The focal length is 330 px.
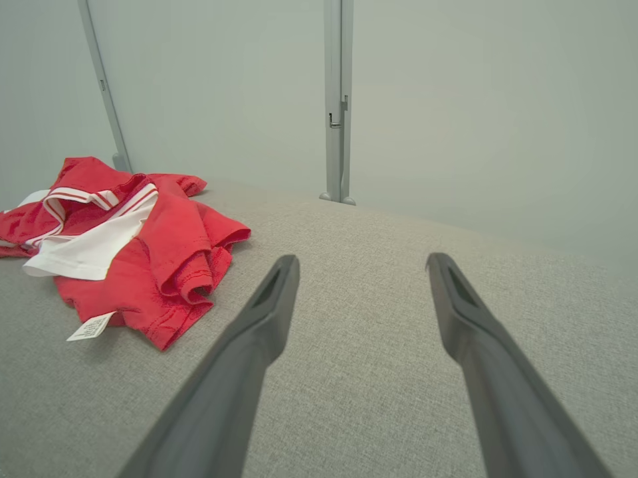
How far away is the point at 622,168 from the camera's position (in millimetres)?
517

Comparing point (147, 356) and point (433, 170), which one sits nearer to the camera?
point (147, 356)

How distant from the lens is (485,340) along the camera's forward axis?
71 mm

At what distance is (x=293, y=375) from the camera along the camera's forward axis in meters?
0.24

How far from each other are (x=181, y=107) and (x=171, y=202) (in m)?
0.82

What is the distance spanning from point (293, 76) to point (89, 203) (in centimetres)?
56.1

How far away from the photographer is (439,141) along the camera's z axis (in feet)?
2.22

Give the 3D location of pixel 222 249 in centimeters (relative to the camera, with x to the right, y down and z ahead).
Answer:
(-9.8, 1.1, 35.3)

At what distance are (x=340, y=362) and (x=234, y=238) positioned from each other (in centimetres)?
19.1

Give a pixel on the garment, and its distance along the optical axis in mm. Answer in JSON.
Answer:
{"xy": [159, 253], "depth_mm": 309}

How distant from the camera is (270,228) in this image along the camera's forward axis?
0.42 m

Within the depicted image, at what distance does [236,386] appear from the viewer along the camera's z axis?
69mm

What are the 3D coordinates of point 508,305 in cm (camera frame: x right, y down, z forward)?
(17.4, 6.1, 28.5)

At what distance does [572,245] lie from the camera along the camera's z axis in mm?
608

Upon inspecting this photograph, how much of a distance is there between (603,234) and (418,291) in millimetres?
529

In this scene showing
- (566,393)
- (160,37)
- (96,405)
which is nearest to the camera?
(566,393)

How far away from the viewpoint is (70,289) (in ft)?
1.07

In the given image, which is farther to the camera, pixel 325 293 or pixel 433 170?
pixel 433 170
